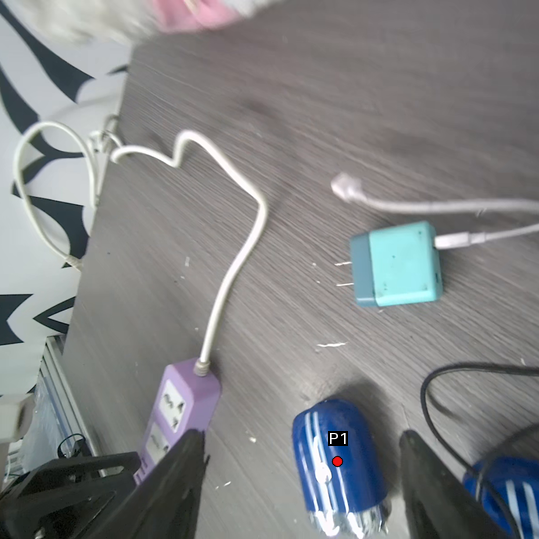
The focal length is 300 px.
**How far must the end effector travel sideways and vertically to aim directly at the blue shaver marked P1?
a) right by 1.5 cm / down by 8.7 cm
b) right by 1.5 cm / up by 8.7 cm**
a)

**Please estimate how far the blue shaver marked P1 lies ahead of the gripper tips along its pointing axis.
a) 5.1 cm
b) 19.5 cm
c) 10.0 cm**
a)

